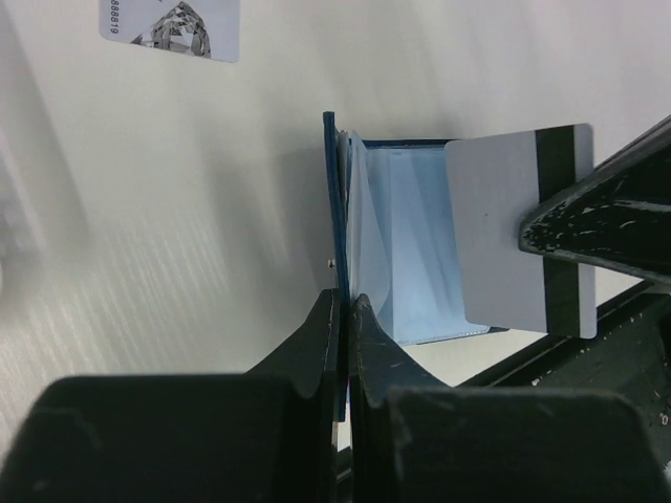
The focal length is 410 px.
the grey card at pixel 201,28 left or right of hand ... left
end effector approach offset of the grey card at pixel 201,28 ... 10.3 centimetres
